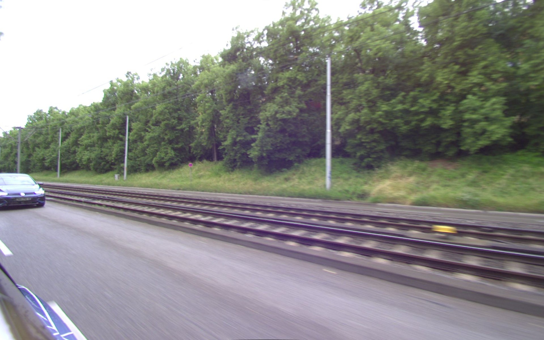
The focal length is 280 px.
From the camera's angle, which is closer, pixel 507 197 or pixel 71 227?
pixel 71 227

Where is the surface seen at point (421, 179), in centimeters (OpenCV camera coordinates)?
(1057, 69, 1945)

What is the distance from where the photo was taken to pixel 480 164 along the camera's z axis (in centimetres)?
1893

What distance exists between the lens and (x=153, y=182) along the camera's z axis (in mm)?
36285

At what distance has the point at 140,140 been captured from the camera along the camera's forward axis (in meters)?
47.1

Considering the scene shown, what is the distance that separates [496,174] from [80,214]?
22.1m

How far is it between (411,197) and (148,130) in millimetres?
40850

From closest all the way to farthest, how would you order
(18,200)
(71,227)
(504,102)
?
(71,227)
(18,200)
(504,102)

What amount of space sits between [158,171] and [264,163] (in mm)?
20426

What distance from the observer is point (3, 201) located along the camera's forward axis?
1221 cm

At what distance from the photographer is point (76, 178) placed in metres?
54.2

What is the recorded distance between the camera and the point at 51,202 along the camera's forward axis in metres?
14.5

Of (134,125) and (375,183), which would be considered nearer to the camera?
(375,183)

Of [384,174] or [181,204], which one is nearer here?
[181,204]

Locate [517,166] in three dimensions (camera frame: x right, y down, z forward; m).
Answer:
(15.10, -0.17, 17.08)

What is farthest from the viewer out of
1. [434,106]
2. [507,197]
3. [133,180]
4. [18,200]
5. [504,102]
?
[133,180]

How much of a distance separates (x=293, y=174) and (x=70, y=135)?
189 feet

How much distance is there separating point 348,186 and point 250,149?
12.2 metres

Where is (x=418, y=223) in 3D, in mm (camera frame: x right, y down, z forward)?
(5030, 1765, 9449)

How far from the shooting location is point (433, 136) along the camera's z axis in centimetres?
2074

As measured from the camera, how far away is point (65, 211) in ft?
37.0

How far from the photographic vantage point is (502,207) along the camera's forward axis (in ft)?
48.4

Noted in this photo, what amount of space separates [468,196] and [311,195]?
970 centimetres
